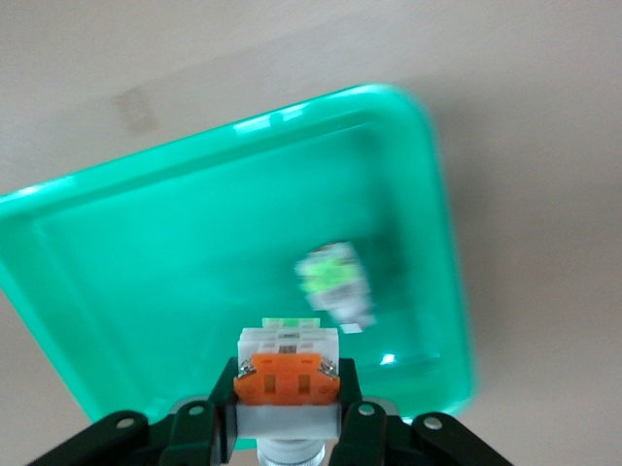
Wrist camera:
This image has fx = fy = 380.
How far away from the viewer does the silver-white orange-faced button sit? Use inches. Leave out the unit.
5.1
is there a green tray here
yes
